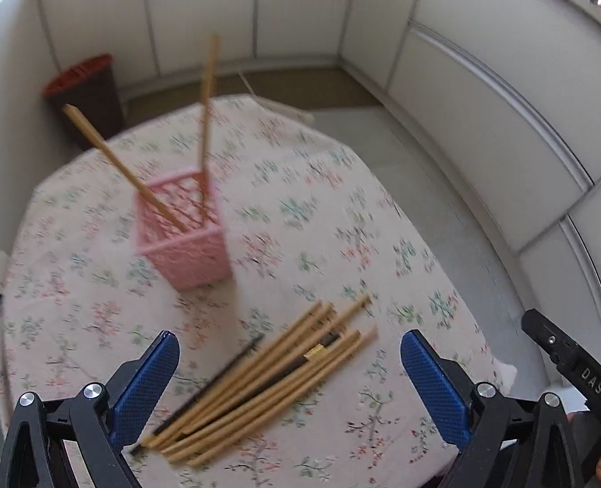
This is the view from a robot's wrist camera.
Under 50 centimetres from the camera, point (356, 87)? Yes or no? no
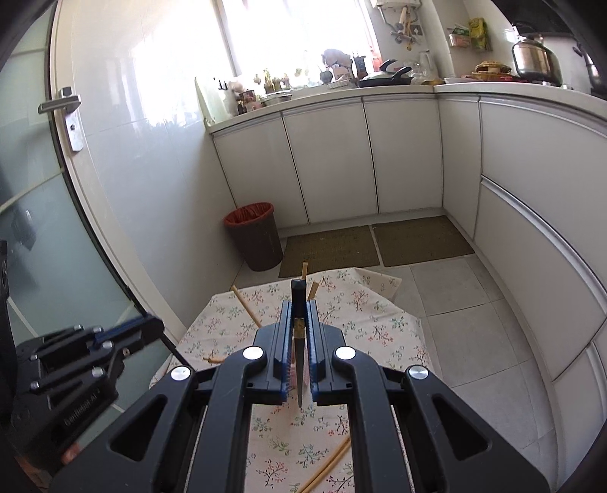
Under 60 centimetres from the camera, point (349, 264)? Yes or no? no
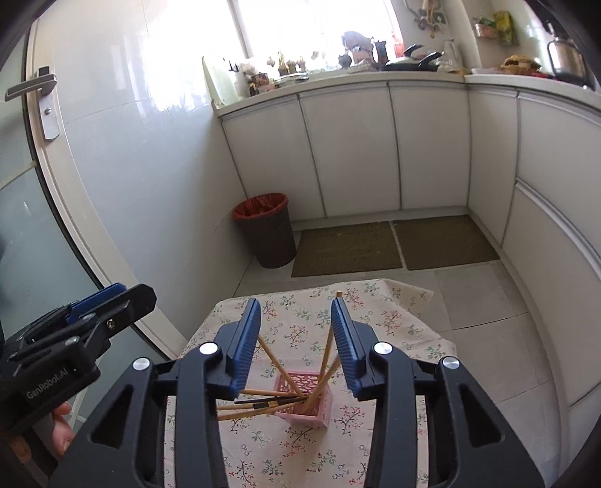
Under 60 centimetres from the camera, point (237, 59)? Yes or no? no
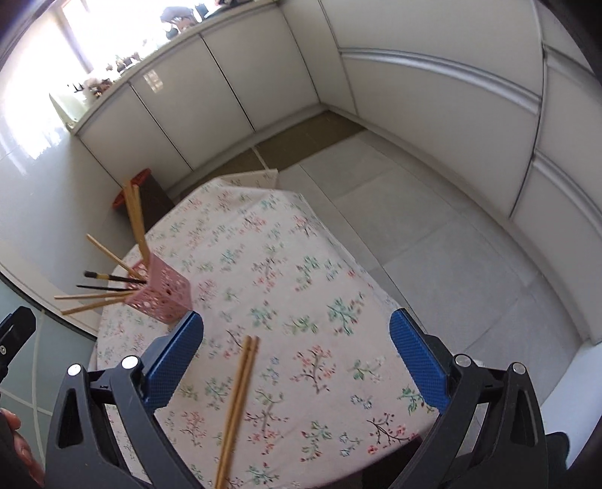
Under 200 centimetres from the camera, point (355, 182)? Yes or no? yes
